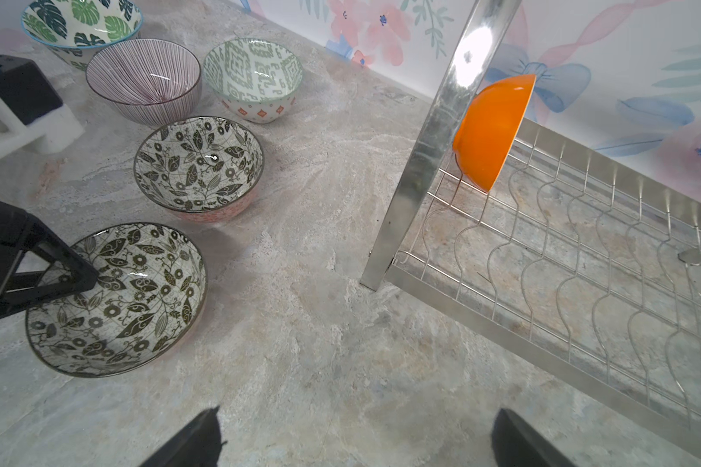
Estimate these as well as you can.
Q: For a narrow frame that holds only half the photo, left or right, which half should go in so the orange bowl near (491, 130) is excluded? Format: JSON
A: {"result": "left"}
Q: Say the orange bowl near (491, 130) is blown rightward. Does it drift toward the middle or the edge of the image? Format: JSON
A: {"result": "the edge"}
